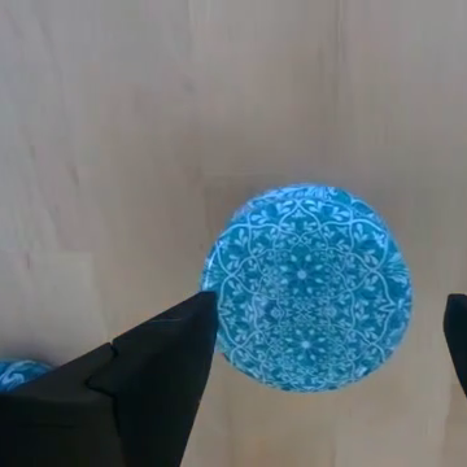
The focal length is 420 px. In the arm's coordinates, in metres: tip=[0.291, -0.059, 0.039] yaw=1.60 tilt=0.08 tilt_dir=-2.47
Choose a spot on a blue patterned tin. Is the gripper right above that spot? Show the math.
Blue patterned tin: pixel (306, 287)
Spot straight below the gripper: (329, 308)
Gap right in the image ~ -0.006 m
Gap up in the image ~ 0.006 m
Image right, in the arm's axes = (cos(yaw), sin(yaw)) = (cos(1.60), sin(1.60)) = (-0.029, 1.000)
Image up, in the arm's axes = (-sin(yaw), cos(yaw)) = (-1.000, -0.029)
Move = gap right * image right + gap up * image up = -0.006 * (-0.029, 1.000) + 0.006 * (-1.000, -0.029) = (-0.006, -0.006) m
Goal = tip + move = (0.291, -0.059) + (-0.006, -0.006) = (0.285, -0.065) m
Distance to move = sqrt((-0.006)**2 + (-0.006)**2) = 0.008 m
Lined up (within 0.02 m)? 0.008 < 0.02, so yes
